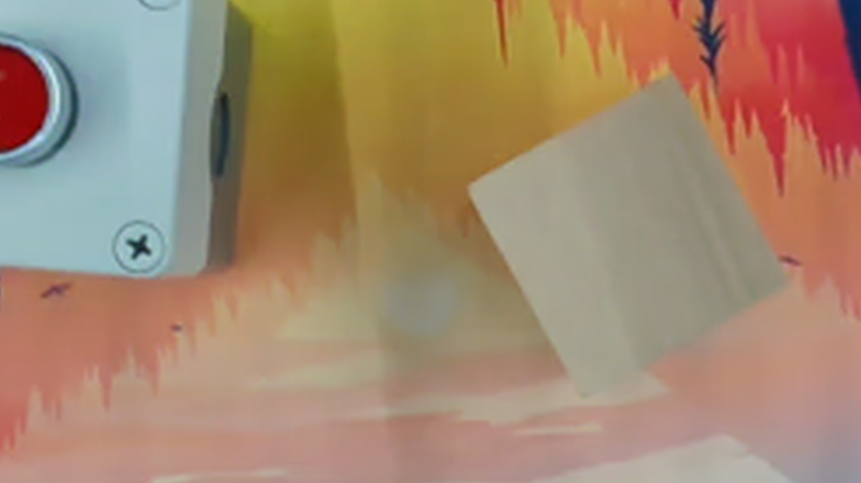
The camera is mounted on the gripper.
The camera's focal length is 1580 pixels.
Please work out how wide the block at (621, 218) is.
[A] 3.5 centimeters
[B] 5.9 centimeters
-> B
